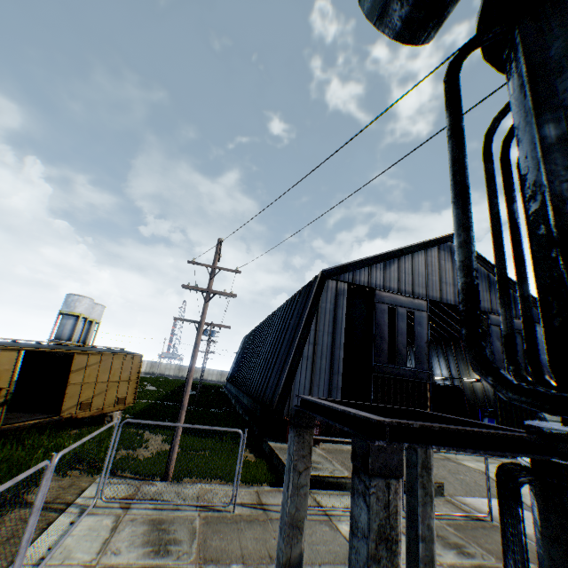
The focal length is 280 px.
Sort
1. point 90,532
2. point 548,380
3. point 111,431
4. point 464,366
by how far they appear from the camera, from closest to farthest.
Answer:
point 548,380
point 90,532
point 111,431
point 464,366

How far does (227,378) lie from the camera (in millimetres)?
59281

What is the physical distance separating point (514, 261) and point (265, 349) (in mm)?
27915

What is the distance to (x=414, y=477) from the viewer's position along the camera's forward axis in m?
4.65

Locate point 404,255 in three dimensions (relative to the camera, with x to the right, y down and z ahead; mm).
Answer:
(9660, -2317, 22812)

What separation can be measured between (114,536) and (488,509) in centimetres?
1210

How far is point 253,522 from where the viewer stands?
7.91 meters

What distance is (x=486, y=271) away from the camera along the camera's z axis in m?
24.7

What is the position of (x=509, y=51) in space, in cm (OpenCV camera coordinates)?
(152, -156, 191)

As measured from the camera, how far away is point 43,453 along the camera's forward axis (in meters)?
9.56

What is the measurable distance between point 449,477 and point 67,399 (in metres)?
19.2

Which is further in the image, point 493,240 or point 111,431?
point 111,431

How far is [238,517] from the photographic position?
316 inches

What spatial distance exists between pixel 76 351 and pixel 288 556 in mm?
15227

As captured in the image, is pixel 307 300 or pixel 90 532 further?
pixel 307 300

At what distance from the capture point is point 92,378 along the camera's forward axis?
615 inches

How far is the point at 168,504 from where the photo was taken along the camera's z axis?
27.1 ft

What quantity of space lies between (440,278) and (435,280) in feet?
2.04

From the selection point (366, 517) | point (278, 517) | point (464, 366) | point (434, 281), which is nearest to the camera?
point (366, 517)

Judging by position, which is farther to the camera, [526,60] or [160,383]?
[160,383]

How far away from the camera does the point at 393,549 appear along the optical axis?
7.34 feet

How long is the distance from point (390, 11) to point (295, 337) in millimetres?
18283

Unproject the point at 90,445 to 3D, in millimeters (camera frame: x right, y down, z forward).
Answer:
(-8432, 7037, 12406)
